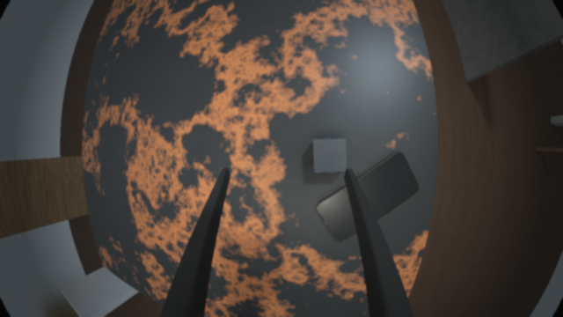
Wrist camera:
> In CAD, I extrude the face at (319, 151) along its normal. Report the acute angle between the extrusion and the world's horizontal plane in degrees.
90
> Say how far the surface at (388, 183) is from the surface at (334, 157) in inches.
4
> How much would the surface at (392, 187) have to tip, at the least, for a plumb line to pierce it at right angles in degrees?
0
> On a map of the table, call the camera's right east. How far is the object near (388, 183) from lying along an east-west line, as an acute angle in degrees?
33
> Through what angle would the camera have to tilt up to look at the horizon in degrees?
78
